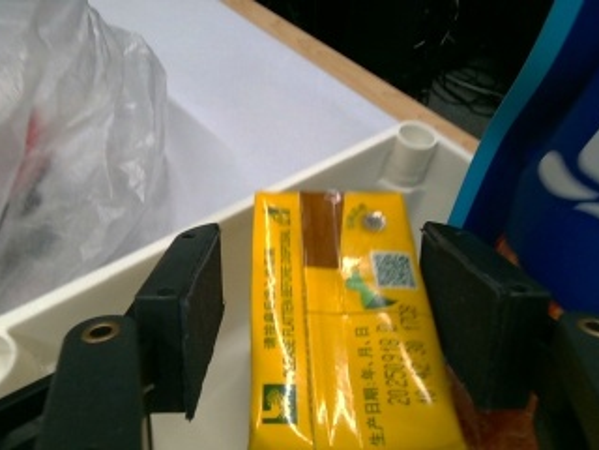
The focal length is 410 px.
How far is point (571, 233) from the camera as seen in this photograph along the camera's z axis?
0.299 ft

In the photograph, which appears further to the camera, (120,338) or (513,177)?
(513,177)

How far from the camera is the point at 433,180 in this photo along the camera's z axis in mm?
187

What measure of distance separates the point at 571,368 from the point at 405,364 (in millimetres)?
27

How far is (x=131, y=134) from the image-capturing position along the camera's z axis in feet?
0.620

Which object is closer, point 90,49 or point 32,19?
point 32,19

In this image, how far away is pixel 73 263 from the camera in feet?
0.508

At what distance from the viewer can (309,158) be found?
0.286 metres

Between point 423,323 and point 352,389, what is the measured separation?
20 mm

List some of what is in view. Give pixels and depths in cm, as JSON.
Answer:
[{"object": "yellow drink carton", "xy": [349, 329], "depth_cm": 8.0}]

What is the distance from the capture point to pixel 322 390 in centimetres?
7.3

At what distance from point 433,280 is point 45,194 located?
15.5 cm

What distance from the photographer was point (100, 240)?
158 millimetres

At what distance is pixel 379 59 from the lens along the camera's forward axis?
155.1 centimetres

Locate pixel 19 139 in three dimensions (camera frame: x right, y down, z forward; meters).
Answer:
(-0.091, -0.028, 0.129)

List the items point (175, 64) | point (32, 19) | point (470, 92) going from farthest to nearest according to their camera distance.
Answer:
point (470, 92), point (175, 64), point (32, 19)

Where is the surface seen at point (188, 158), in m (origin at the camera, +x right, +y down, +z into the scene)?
(-0.075, -0.045, 0.272)

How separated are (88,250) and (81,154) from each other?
41mm
